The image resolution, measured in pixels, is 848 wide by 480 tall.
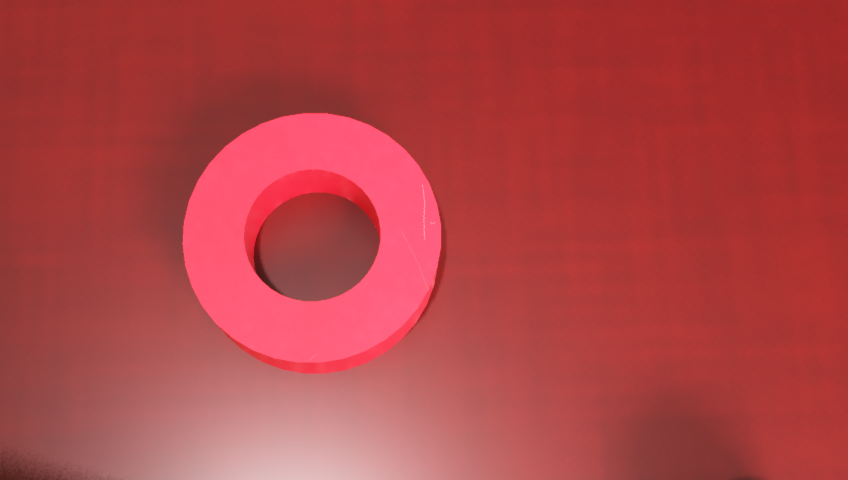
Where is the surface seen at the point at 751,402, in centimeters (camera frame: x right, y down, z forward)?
(8.0, 4.0, 27.8)

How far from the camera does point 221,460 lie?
0.891 feet

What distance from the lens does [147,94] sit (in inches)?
11.57

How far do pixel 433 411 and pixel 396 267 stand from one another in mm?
38

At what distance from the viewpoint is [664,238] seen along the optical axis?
288mm

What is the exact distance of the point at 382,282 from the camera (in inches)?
10.39

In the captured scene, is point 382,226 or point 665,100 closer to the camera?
point 382,226

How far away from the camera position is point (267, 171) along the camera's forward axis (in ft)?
0.885

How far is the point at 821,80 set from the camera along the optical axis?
30.0cm

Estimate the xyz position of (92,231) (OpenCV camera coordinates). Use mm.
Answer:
(-83, -2, 285)

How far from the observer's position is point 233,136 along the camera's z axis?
0.292m

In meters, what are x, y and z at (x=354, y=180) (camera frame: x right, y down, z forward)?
(-0.017, -0.014, 0.270)

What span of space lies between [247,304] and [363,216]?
0.042m

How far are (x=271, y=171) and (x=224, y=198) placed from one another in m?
0.013

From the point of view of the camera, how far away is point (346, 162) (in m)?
0.271

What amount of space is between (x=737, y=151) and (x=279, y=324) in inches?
4.98

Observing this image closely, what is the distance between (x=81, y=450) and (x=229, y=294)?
0.176ft

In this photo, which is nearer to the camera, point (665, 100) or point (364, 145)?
point (364, 145)

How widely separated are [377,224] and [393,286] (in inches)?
0.81

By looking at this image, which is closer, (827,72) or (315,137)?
(315,137)

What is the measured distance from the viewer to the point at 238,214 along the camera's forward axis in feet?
0.876
